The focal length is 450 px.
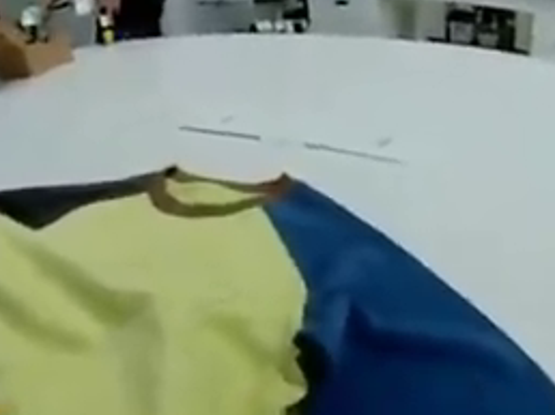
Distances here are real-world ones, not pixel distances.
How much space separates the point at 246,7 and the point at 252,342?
3200 mm

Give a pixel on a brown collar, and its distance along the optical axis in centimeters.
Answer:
(218, 194), 39.0 centimeters

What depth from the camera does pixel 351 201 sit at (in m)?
0.379

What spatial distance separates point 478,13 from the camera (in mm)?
4148

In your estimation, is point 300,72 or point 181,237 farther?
point 300,72

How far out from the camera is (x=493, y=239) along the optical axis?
1.043ft

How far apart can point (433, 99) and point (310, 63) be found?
0.928ft

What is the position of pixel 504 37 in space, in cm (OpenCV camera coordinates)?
(236.0, -178.0, 409.2)

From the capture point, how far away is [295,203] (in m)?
0.365

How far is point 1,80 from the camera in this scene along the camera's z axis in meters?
1.151

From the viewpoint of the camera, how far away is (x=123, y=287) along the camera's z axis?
284 mm

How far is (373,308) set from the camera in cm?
25.6

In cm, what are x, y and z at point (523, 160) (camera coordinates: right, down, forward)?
(25.6, -5.2, 42.5)

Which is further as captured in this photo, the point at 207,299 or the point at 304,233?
the point at 304,233

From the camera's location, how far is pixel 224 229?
1.128 feet

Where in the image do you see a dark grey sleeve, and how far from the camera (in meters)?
(46,205), 0.399 meters

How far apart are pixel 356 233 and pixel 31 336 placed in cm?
23.6

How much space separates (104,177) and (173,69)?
1.545 ft

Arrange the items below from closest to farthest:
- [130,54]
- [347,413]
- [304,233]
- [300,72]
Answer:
1. [347,413]
2. [304,233]
3. [300,72]
4. [130,54]
